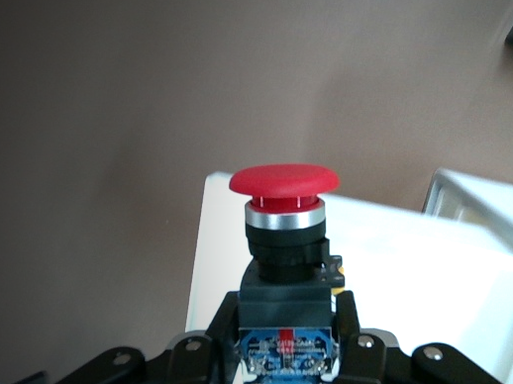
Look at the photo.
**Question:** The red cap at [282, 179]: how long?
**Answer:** 3.9 centimeters

